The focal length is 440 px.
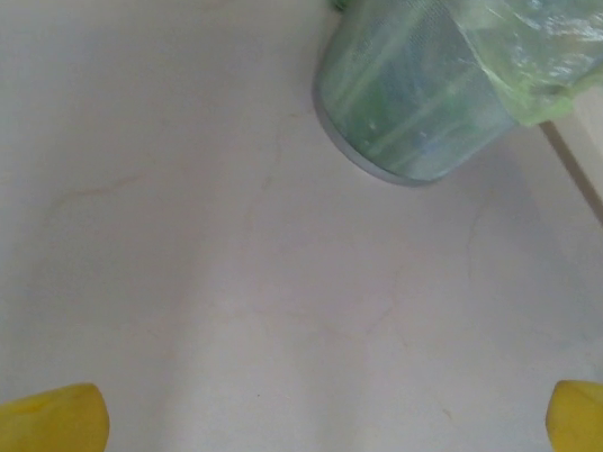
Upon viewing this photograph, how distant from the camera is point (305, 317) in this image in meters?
0.399

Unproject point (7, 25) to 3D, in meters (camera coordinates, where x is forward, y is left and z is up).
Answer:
(0.420, 0.270, 0.184)

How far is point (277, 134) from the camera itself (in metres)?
0.485

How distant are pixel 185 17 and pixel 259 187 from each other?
22.8 cm

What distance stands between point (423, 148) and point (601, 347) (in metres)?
0.348

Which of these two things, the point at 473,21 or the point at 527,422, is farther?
the point at 527,422

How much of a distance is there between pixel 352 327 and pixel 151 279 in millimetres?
185

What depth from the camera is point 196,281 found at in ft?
1.233

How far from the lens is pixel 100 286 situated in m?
0.346

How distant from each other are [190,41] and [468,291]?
417mm

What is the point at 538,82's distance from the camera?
346mm

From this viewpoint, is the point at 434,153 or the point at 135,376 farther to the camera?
the point at 434,153

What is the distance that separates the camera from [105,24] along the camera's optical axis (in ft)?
1.523

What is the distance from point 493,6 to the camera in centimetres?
31.2

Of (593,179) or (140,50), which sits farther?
(593,179)

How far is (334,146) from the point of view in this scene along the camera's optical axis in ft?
1.675

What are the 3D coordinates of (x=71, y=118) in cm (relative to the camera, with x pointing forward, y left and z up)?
(40.1, 20.4, 9.5)

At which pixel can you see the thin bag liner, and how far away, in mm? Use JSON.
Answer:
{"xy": [554, 39], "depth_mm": 311}
